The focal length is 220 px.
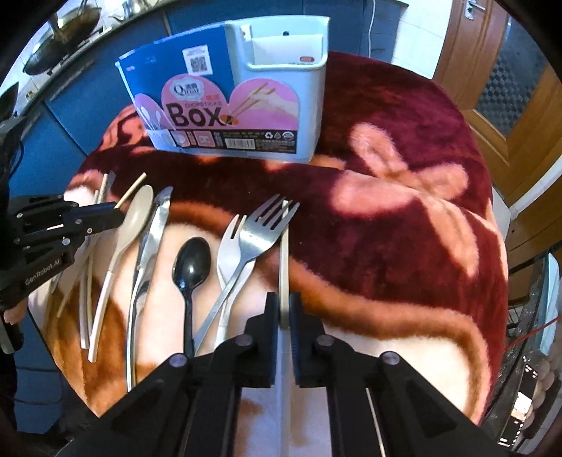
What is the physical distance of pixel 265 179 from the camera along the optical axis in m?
0.16

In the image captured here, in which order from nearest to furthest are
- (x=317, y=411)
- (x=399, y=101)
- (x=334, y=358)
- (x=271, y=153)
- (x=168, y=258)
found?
1. (x=334, y=358)
2. (x=317, y=411)
3. (x=168, y=258)
4. (x=271, y=153)
5. (x=399, y=101)

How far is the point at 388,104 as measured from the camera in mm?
200

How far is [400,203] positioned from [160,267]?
18.9cm

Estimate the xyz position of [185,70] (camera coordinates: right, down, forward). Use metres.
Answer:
(-0.068, -0.123, 0.104)

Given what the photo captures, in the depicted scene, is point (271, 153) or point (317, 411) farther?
point (271, 153)

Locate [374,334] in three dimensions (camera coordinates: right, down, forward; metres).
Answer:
(0.057, 0.056, 0.116)

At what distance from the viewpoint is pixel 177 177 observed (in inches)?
6.83

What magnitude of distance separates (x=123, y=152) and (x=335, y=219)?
0.27 metres

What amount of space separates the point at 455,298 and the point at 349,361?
0.371 feet

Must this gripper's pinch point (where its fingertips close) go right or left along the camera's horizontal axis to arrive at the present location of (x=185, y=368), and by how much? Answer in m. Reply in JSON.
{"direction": "left", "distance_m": 0.035}

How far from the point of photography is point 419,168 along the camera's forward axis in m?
0.17

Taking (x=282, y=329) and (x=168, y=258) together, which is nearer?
(x=282, y=329)

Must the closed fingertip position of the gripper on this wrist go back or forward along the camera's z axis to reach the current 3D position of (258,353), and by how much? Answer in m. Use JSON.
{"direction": "back", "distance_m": 0.055}

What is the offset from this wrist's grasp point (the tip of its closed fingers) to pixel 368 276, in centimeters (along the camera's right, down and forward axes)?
(5.5, -1.5, 0.0)

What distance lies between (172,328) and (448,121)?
373 millimetres

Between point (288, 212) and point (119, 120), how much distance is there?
36.0 centimetres

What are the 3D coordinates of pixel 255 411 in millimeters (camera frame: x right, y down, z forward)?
(-16, 102, 102)

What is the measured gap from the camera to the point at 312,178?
0.16m

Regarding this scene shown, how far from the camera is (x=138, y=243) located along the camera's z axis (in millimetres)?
151

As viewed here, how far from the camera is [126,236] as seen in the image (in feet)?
0.48

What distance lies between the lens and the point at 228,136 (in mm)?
159

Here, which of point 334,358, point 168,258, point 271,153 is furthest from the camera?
point 271,153

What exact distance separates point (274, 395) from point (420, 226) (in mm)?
154

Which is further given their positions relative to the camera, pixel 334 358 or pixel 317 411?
pixel 317 411

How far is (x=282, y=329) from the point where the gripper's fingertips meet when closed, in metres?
0.02

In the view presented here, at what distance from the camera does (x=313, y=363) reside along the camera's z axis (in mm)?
72
